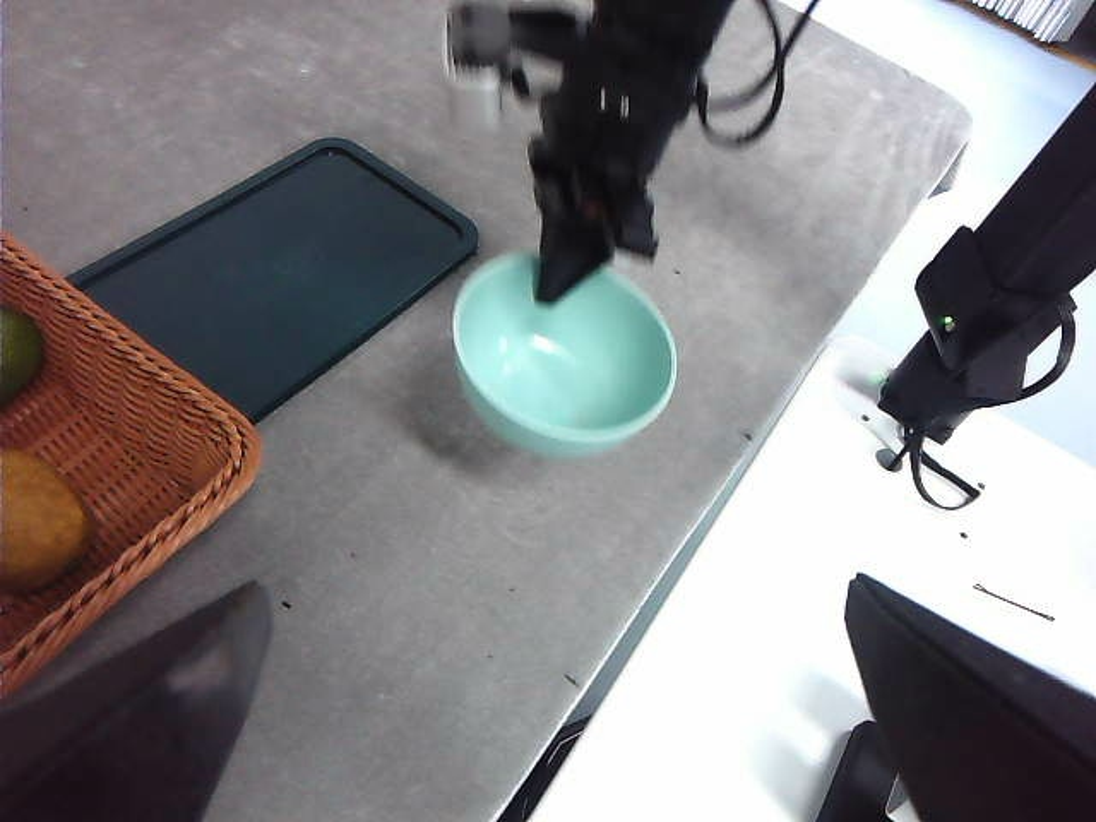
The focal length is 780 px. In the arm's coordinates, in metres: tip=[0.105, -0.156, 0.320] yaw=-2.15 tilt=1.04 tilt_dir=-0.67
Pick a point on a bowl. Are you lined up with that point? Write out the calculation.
Bowl: pixel (565, 358)
Going straight down, the gripper lands: below the image
Error right in the image ≈ 0.039 m
Error up in the image ≈ 0.288 m
Image right, in the arm's axes = (cos(yaw), sin(yaw)) = (cos(-2.15), sin(-2.15)) = (-0.547, -0.837)
Image up, in the arm's axes = (-sin(yaw), cos(yaw)) = (0.837, -0.547)
Move = error right × image right + error up × image up = 0.039 × (-0.547, -0.837) + 0.288 × (0.837, -0.547) = (0.220, -0.190) m
Goal = tip + move = (0.105, -0.156) + (0.220, -0.190) = (0.325, -0.346) m
Distance to move = √(0.220² + (-0.190)²) = 0.291 m
Lined up (within 0.02 m)? 0.291 ≥ 0.02, so no
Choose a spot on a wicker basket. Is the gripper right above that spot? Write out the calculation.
Wicker basket: pixel (156, 464)
Going straight down, the gripper lands: below the image
Error right in the image ≈ -0.190 m
Error up in the image ≈ 0.197 m
Image right, in the arm's axes = (cos(yaw), sin(yaw)) = (cos(-2.15), sin(-2.15)) = (-0.547, -0.837)
Image up, in the arm's axes = (-sin(yaw), cos(yaw)) = (0.837, -0.547)
Move = error right × image right + error up × image up = -0.190 × (-0.547, -0.837) + 0.197 × (0.837, -0.547) = (0.269, 0.051) m
Goal = tip + move = (0.105, -0.156) + (0.269, 0.051) = (0.374, -0.105) m
Distance to move = √(0.269² + 0.051²) = 0.274 m
Lined up (within 0.02 m)? 0.274 ≥ 0.02, so no
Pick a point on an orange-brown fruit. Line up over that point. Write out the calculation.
Orange-brown fruit: pixel (35, 516)
Going straight down, the gripper lands: below the image
Error right in the image ≈ -0.215 m
Error up in the image ≈ 0.137 m
Image right, in the arm's axes = (cos(yaw), sin(yaw)) = (cos(-2.15), sin(-2.15)) = (-0.547, -0.837)
Image up, in the arm's axes = (-sin(yaw), cos(yaw)) = (0.837, -0.547)
Move = error right × image right + error up × image up = -0.215 × (-0.547, -0.837) + 0.137 × (0.837, -0.547) = (0.232, 0.105) m
Goal = tip + move = (0.105, -0.156) + (0.232, 0.105) = (0.337, -0.051) m
Distance to move = √(0.232² + 0.105²) = 0.255 m
Already lined up (within 0.02 m)? 0.255 ≥ 0.02, so no
